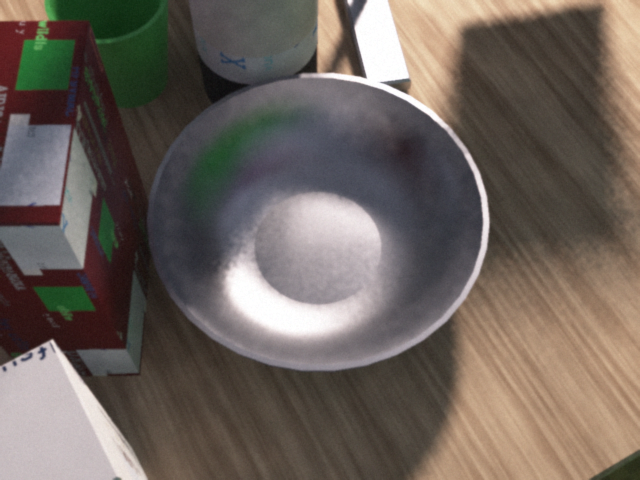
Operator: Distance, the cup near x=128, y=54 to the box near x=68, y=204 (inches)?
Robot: 7.7 in
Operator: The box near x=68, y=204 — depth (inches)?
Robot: 13.1 in
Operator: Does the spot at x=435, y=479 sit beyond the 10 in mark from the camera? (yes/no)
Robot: Yes
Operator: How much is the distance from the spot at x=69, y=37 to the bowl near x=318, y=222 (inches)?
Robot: 7.9 in
